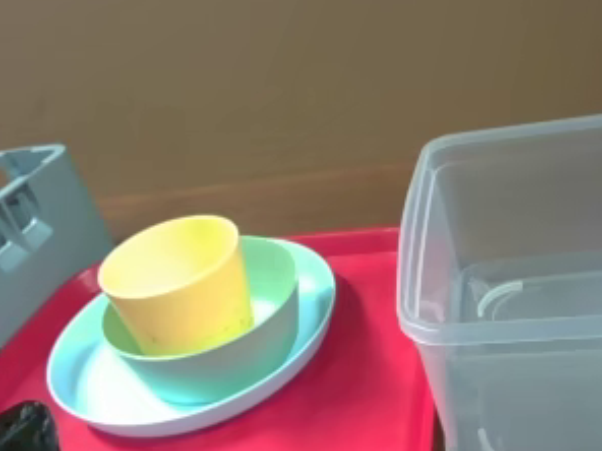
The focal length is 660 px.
Input: Which half of the picture would contain the part of the pale blue plate located at <102, 395>, left or right, after a flip that keeps the top and bottom edges where they are?
A. right
B. left
Output: A.
Input: To tow the pale blue plate located at <102, 395> toward the nearer side edge of the picture, do you pull it left?
A. yes
B. no
Output: A.
